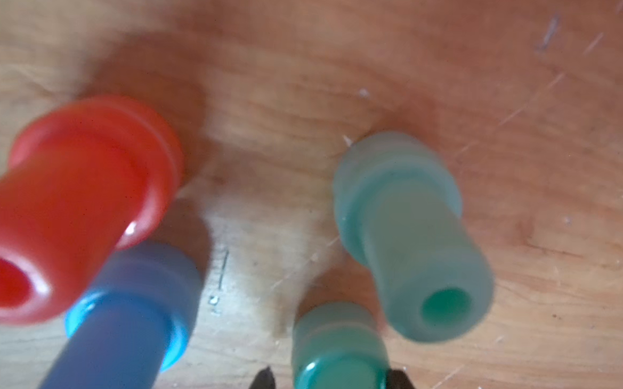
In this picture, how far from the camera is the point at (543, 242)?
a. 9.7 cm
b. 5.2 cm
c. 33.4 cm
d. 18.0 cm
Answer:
a
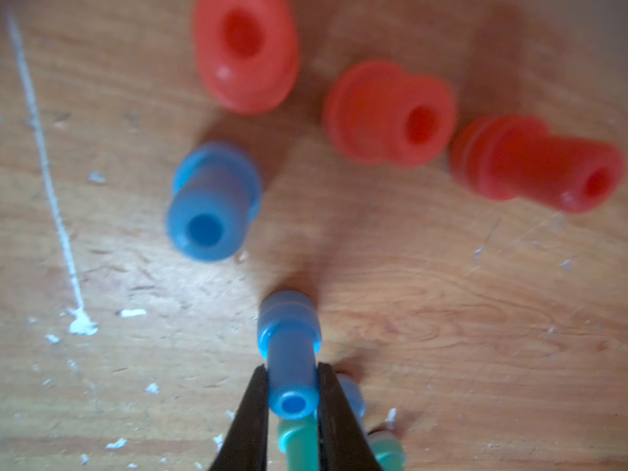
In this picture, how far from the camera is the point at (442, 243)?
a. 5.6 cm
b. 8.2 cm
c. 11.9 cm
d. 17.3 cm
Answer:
c
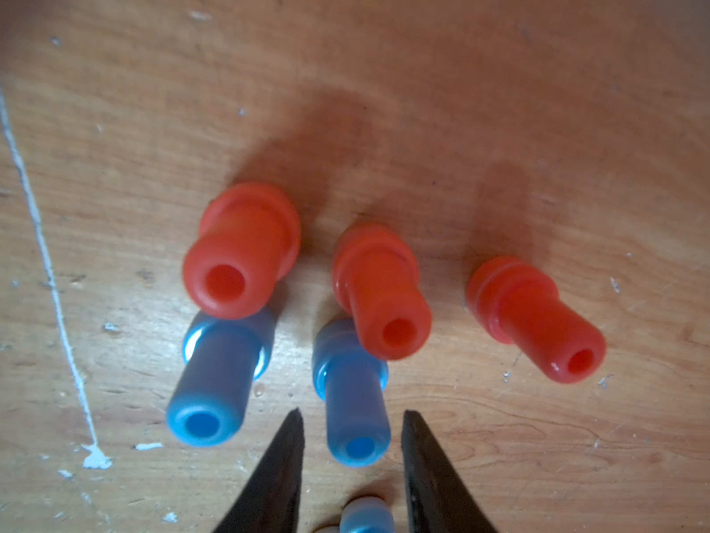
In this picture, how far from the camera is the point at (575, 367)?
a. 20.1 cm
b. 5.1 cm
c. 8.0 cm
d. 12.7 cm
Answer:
c
